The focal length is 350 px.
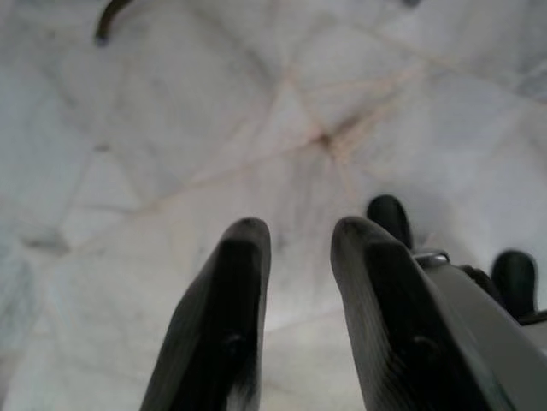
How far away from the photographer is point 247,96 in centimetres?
68.7

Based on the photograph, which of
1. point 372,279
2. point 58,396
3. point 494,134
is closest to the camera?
point 372,279

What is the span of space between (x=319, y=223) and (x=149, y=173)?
14.58 inches

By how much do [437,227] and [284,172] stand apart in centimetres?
29.9

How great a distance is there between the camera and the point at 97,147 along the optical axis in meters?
0.80

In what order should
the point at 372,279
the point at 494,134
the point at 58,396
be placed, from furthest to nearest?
the point at 58,396
the point at 494,134
the point at 372,279

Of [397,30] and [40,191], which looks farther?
[40,191]

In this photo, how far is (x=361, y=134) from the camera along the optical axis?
25.68 inches

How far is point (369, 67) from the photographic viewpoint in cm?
65.2

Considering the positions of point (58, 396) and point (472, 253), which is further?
point (58, 396)

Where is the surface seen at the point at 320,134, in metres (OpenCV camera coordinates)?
(0.083, -0.134, 0.663)

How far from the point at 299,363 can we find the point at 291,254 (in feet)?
0.68

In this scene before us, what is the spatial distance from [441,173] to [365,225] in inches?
24.13

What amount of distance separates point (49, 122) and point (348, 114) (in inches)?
27.57

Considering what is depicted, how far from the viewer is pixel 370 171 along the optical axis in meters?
0.65

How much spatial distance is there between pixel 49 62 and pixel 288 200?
68.4 cm

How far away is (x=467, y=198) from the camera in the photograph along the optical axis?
623 millimetres

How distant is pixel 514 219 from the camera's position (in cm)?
61.0

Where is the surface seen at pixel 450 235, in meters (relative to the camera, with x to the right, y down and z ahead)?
(0.316, 0.055, 0.626)

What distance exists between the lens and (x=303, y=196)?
2.183 ft

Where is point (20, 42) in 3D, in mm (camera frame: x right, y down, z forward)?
(-627, -396, 845)

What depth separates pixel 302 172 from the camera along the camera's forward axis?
66.6 centimetres
